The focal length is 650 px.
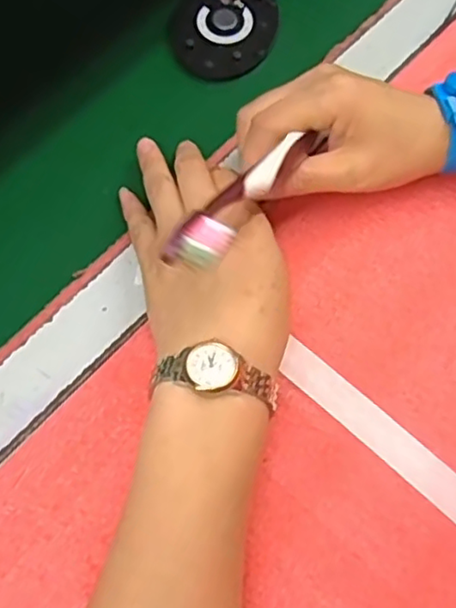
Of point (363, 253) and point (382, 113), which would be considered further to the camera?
point (363, 253)

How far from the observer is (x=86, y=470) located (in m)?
0.333

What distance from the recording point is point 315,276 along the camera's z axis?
14.25 inches

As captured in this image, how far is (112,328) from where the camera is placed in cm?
36.6

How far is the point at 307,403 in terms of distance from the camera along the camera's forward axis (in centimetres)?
33.9

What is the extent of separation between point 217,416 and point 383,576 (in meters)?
0.115

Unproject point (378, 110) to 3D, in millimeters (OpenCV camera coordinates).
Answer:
(77, -99, 320)

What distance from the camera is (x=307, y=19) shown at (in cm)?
46.6

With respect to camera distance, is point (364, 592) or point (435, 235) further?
point (435, 235)

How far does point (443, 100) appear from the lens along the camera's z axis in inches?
13.30

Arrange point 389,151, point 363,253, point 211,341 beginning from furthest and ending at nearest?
point 363,253 > point 389,151 > point 211,341

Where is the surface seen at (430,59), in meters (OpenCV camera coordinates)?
(0.133, -0.160, 0.407)

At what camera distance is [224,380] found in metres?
0.285

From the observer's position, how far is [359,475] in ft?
1.076

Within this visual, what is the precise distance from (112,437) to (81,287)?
8.8 centimetres

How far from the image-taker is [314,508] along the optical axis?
0.324 metres

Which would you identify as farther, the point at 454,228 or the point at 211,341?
the point at 454,228

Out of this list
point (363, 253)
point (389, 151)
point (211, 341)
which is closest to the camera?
point (211, 341)

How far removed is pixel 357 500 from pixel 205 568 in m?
0.093

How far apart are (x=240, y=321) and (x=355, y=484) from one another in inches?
4.04

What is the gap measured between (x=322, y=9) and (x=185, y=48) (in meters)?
0.123

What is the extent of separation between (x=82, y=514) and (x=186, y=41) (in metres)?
0.287

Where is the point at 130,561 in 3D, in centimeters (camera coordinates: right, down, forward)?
(-3.7, 10.0, 26.7)
